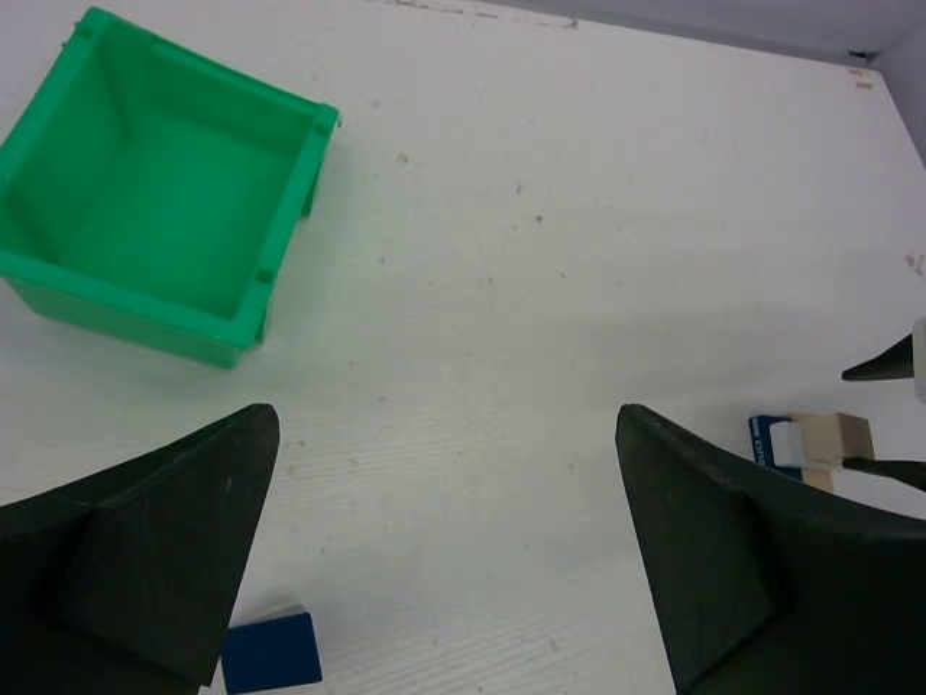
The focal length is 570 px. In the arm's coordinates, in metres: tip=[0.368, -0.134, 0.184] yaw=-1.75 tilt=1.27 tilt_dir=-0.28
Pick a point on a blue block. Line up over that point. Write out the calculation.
Blue block: at (268, 655)
Where the gripper would land: (345, 526)
Offset right in the image: about -0.033 m
Offset up in the image: about -0.061 m
Image right, in the arm's axes = (cos(yaw), sin(yaw)) = (cos(-1.75), sin(-1.75)) = (-0.178, -0.984)
Image up, in the arm's axes = (-sin(yaw), cos(yaw)) = (0.984, -0.178)
Move = offset right * image right + offset up * image up = -0.033 * (-0.178, -0.984) + (-0.061) * (0.984, -0.178) = (-0.054, 0.043) m
New position = tip + move = (0.368, -0.134) + (-0.054, 0.043) = (0.314, -0.091) m
Length of the move = sqrt((-0.054)^2 + 0.043^2) = 0.069 m
Lined up before the move (within 0.02 m)? 0.069 >= 0.02, so no
